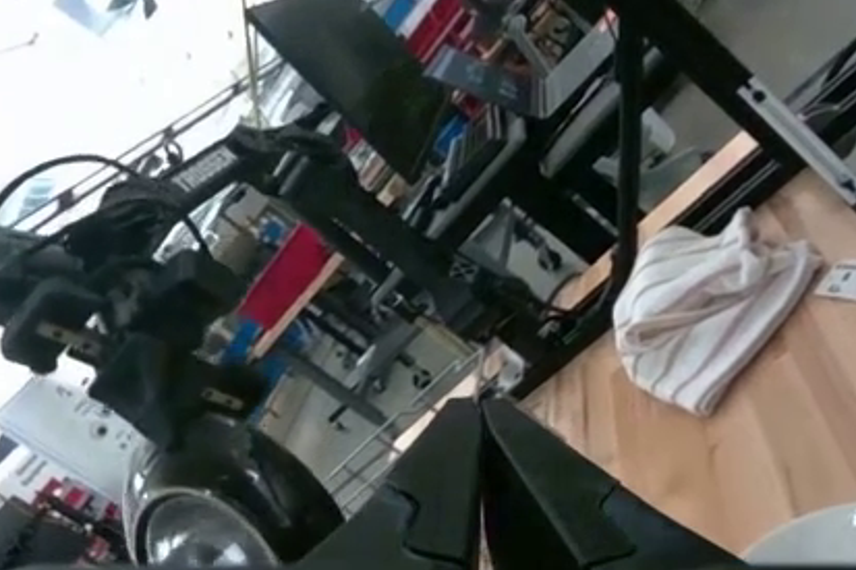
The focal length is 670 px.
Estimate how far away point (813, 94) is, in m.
0.69
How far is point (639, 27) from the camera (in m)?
0.62
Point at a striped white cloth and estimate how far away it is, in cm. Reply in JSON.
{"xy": [714, 291], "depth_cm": 59.4}
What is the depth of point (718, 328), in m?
0.58
